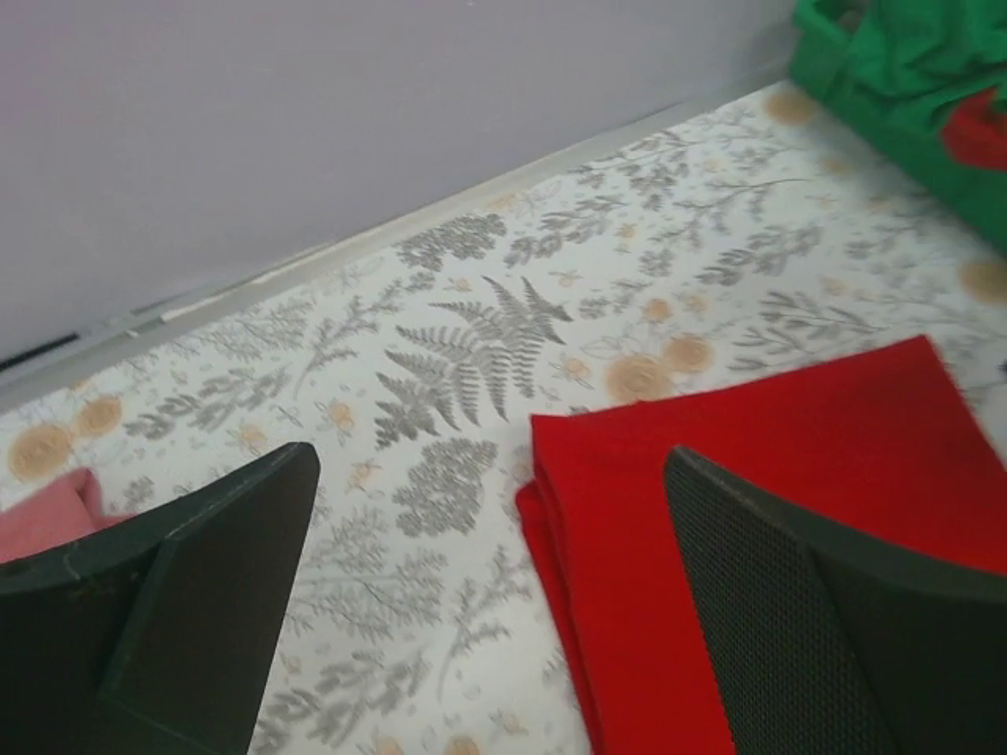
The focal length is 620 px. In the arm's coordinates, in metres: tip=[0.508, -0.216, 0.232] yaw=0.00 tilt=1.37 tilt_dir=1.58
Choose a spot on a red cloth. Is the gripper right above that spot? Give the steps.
Red cloth: pixel (869, 439)
Where the gripper would land: (506, 601)
Gap right in the picture ≈ 0.212 m
Gap up in the picture ≈ 0.087 m
Picture right, in the arm's axes = (cos(yaw), sin(yaw)) = (cos(0.00), sin(0.00)) = (1.000, 0.000)
Picture up, in the arm's axes = (-sin(yaw), cos(yaw)) = (0.000, 1.000)
Move = gap right × picture right + gap up × picture up = 0.212 × (1.000, 0.000) + 0.087 × (0.000, 1.000) = (0.212, 0.087) m
New position = tip + move = (0.508, -0.216) + (0.212, 0.087) = (0.720, -0.129) m
Distance to move = √(0.212² + 0.087²) = 0.229 m
Lined up (within 0.02 m)? 0.229 ≥ 0.02, so no
